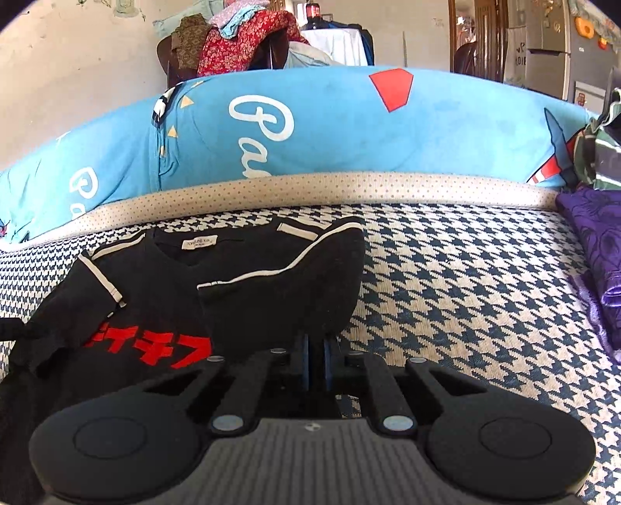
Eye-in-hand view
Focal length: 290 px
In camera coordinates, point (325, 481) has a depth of 4 centimetres.
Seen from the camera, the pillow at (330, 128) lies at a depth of 33 centimetres.
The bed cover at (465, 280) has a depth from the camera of 24 centimetres.
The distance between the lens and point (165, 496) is 3 centimetres.
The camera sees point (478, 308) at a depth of 22 centimetres.
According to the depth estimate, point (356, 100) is 32 centimetres from the camera.
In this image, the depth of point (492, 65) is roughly 249 centimetres.
